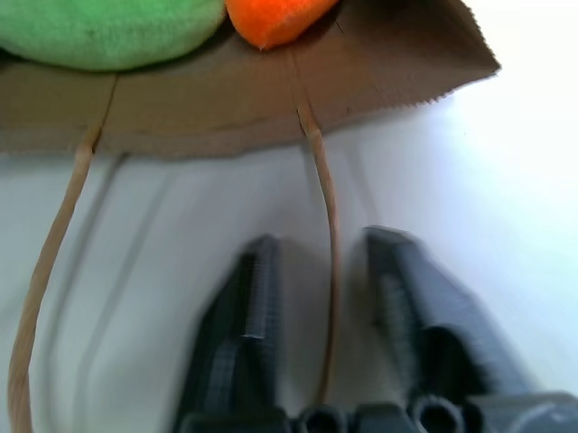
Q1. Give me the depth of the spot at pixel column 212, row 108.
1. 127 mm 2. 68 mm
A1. 1

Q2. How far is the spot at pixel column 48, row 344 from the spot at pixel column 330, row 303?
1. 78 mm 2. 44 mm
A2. 1

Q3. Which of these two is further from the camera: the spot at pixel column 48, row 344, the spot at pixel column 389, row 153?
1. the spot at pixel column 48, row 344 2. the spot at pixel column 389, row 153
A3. 2

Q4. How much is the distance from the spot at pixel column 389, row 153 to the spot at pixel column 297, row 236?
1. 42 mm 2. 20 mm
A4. 1

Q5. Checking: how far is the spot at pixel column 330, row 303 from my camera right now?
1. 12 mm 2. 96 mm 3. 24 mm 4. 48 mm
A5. 2

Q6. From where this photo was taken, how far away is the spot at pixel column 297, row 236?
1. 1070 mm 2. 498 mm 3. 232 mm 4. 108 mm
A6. 4

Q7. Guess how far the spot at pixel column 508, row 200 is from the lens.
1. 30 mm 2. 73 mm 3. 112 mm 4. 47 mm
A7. 3

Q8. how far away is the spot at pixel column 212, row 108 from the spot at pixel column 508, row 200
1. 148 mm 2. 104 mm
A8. 2

